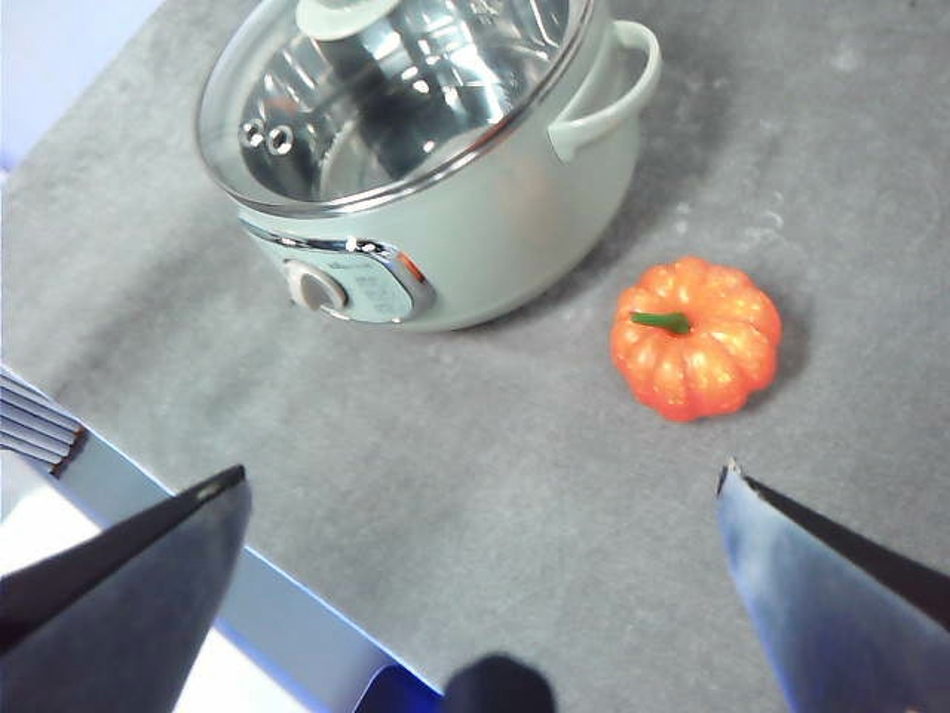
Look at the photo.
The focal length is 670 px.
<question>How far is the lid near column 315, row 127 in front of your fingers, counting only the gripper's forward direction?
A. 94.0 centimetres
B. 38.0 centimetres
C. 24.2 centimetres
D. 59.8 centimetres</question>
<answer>B. 38.0 centimetres</answer>
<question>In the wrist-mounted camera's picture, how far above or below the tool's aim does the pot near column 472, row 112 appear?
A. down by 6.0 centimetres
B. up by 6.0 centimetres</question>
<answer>B. up by 6.0 centimetres</answer>
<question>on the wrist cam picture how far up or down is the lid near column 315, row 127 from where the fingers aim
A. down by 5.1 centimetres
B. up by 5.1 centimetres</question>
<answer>B. up by 5.1 centimetres</answer>
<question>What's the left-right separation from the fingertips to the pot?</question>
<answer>Left by 0.9 centimetres.</answer>
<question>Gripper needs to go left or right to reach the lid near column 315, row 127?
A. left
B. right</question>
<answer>A. left</answer>
